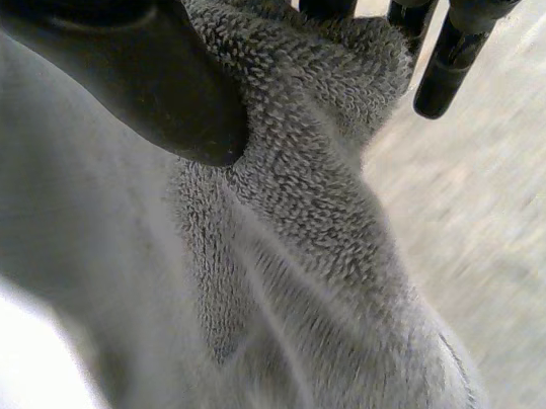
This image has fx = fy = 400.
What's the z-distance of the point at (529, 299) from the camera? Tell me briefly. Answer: Depth: 51.0 centimeters.
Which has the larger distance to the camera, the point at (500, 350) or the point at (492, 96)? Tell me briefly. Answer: It would be the point at (492, 96).
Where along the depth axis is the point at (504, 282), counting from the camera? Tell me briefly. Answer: About 52.5 centimeters from the camera.
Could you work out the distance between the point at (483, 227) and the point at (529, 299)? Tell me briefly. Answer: ~10.7 centimeters
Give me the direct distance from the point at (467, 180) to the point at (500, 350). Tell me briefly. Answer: Roughly 23.3 centimeters in a straight line.
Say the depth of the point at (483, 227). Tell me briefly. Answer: Roughly 55.3 centimeters.
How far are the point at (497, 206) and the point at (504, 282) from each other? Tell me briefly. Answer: About 10.7 centimeters.
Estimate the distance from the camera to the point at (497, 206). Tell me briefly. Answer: That's 55.5 centimeters.
